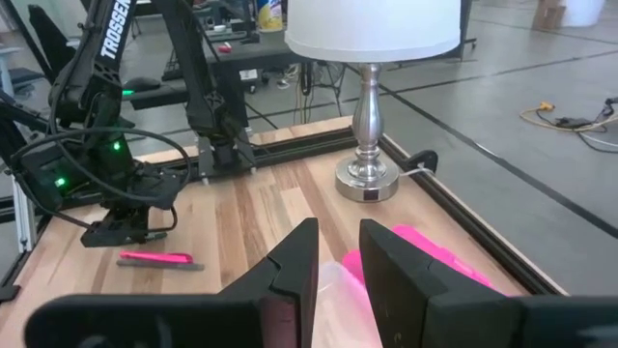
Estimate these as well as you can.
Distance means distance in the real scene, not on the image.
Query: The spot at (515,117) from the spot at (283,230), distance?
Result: ~3.03 metres
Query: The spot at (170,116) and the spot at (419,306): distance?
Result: ~3.56 metres
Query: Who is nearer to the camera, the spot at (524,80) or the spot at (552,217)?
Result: the spot at (552,217)
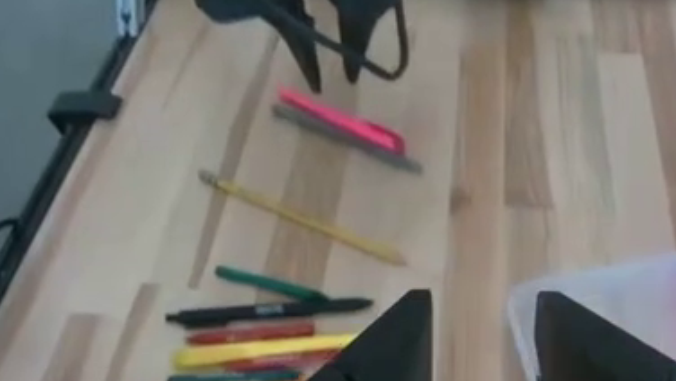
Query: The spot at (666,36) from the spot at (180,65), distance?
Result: ~0.47 metres
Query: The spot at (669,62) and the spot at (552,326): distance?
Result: ~0.53 metres
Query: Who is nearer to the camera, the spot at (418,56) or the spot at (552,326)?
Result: the spot at (552,326)
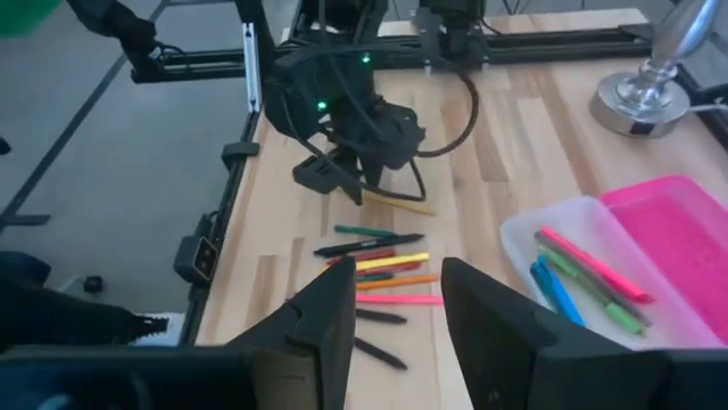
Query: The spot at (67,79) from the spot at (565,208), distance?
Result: ~2.97 metres
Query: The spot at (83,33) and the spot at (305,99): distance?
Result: ~3.33 metres
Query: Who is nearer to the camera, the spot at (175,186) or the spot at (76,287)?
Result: the spot at (76,287)
